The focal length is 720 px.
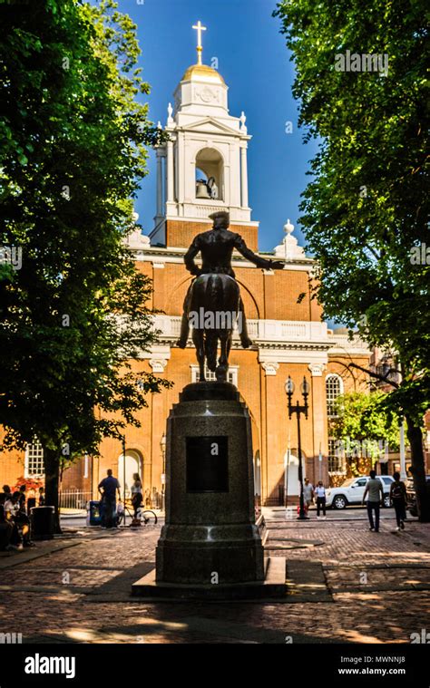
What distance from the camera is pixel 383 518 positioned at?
91.6 ft

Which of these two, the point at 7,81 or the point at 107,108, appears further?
the point at 107,108

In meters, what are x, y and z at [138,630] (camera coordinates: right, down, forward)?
(-0.75, 2.79, 7.02)

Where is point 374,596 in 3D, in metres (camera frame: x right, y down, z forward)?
(1.99, 3.16, 8.98)

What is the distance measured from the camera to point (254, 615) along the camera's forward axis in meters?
7.79

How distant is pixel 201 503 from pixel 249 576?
1.14 meters

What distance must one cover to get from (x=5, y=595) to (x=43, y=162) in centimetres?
956

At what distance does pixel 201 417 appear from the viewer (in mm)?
10023

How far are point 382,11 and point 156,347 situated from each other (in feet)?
104

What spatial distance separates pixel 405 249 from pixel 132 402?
33.4 feet

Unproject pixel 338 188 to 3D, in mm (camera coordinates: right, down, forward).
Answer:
(3016, -3801, 17547)

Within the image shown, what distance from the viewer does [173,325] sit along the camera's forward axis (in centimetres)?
4438

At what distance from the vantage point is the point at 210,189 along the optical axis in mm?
46094

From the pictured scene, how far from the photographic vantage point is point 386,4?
45.6 ft

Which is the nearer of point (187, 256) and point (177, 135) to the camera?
point (187, 256)

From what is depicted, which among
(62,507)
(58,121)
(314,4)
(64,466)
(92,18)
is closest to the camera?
(58,121)

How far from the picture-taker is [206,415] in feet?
32.9

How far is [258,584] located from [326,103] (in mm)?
13975

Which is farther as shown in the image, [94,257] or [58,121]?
[94,257]

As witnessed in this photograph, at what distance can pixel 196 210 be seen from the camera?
46312 mm

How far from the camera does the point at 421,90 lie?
13.5 metres

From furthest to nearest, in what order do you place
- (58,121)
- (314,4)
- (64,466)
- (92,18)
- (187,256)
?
(64,466) > (92,18) > (314,4) > (58,121) > (187,256)

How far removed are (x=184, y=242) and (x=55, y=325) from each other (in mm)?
30361
